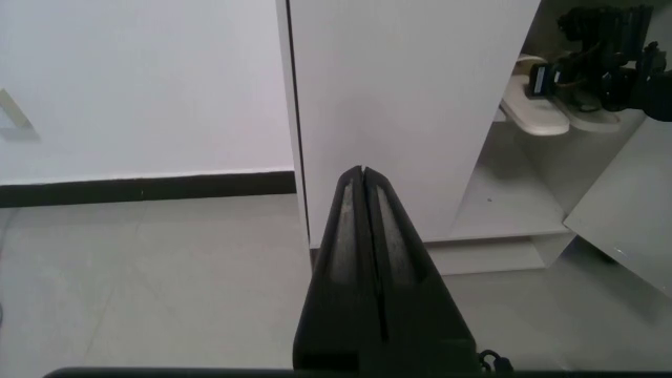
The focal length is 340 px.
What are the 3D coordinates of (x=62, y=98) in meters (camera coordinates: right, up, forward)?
(-0.468, 0.164, 0.584)

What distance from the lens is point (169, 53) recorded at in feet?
1.80

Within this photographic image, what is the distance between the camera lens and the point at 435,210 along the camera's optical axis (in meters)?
0.49

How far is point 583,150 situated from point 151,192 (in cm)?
80.9

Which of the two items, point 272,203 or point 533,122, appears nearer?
point 533,122

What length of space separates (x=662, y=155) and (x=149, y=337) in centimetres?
79.1

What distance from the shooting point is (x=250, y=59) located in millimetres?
563

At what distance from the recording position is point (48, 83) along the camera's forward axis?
56.6 cm

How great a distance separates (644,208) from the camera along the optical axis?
0.45 m

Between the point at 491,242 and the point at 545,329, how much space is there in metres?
0.18

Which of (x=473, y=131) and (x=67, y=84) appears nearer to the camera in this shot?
(x=473, y=131)

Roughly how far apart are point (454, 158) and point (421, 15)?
18.3 cm

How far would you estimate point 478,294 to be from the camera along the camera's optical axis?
0.63m

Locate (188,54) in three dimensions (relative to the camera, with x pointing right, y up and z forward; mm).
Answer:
(-234, 225, 551)

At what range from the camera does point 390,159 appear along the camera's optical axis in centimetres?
41.3

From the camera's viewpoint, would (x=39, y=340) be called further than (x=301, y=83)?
Yes

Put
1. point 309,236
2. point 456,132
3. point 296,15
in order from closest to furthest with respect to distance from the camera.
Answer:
1. point 296,15
2. point 456,132
3. point 309,236

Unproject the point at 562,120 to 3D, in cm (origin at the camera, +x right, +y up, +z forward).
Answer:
(28.5, 9.0, 41.7)

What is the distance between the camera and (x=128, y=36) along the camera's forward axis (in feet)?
1.72

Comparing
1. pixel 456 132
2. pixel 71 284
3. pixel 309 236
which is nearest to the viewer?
pixel 456 132

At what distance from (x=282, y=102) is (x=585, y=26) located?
449 millimetres

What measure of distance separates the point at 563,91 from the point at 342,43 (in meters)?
0.31

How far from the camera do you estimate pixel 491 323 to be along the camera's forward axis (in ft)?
1.96
